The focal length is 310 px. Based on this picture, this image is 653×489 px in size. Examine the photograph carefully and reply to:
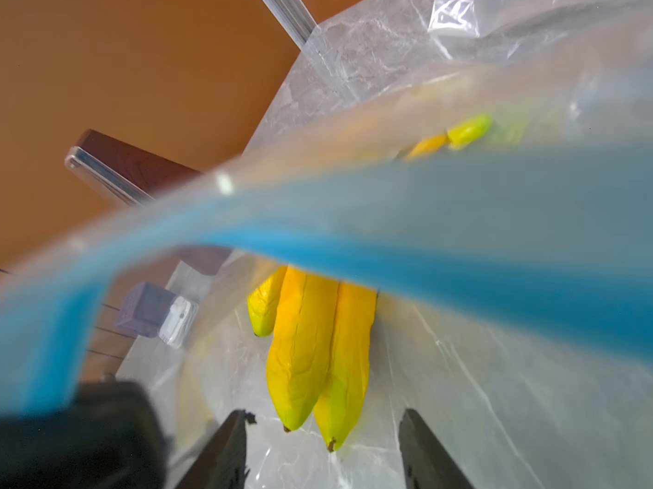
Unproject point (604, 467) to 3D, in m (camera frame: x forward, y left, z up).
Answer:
(0.130, -0.117, -0.088)

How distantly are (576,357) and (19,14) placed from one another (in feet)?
2.21

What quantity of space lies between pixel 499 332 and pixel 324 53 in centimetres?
51.7

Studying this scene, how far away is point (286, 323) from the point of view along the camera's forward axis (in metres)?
0.18

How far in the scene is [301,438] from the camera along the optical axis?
0.23 metres

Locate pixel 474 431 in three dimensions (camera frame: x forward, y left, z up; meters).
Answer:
(0.164, -0.079, -0.093)

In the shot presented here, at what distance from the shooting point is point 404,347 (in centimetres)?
21.0

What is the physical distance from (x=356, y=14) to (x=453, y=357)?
542mm

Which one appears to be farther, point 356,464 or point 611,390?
point 356,464

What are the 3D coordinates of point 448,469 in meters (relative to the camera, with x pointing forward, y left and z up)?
(0.069, -0.027, -0.047)

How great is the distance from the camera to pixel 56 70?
43.6 cm

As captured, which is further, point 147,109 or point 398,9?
point 147,109

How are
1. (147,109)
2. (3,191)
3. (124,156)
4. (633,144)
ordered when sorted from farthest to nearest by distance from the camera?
(147,109) → (3,191) → (124,156) → (633,144)

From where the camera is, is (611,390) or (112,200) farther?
(112,200)

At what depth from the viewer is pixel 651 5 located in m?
0.21

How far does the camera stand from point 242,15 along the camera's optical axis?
58.4cm

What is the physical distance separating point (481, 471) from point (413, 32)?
418 millimetres

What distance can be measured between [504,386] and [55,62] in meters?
0.63

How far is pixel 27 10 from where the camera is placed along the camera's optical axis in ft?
1.35

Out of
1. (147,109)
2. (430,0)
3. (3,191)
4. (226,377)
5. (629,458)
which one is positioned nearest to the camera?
(629,458)

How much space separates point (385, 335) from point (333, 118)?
0.943 ft

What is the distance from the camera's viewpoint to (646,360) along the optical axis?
0.14 m

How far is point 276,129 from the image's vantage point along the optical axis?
52.6 cm
